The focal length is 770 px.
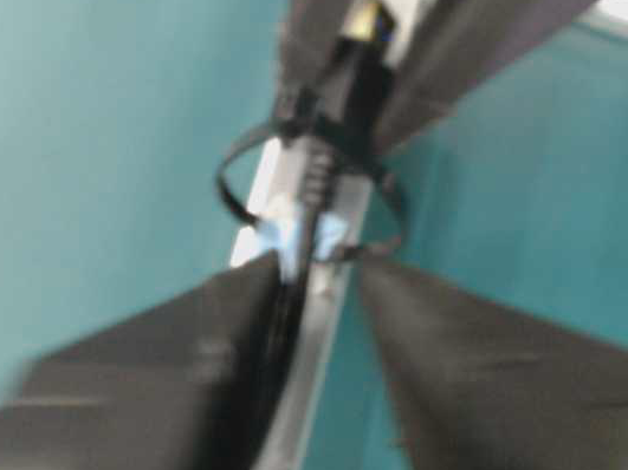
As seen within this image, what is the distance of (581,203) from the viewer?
0.253m

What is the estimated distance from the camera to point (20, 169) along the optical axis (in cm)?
21.9

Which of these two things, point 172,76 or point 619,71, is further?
point 619,71

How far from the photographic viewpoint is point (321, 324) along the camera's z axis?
0.191m

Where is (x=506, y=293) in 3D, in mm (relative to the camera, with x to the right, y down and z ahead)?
(59, 18, 237)

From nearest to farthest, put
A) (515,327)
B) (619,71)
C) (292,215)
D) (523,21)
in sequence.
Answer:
1. (515,327)
2. (523,21)
3. (292,215)
4. (619,71)

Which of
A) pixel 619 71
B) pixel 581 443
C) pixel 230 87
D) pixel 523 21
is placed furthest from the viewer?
pixel 619 71

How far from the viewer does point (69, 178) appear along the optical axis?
22.1 cm

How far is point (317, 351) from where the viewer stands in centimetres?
19.0

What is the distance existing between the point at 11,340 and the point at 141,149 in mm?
66

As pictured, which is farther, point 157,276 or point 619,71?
point 619,71

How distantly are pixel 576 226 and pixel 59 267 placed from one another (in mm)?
160

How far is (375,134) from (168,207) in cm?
8.0

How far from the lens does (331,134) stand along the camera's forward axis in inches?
6.02

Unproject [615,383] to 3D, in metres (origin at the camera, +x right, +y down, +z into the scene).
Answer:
(0.031, 0.015, 0.079)

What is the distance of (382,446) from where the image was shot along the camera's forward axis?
21.5 cm

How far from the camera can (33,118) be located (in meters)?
0.224

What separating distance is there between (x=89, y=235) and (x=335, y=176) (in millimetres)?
89

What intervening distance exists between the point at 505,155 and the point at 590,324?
0.060 m

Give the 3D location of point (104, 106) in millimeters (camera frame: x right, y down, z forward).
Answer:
(-63, -38, 230)

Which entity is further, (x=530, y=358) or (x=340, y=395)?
(x=340, y=395)

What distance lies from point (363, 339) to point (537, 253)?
0.212 ft

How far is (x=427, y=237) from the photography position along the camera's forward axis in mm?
238
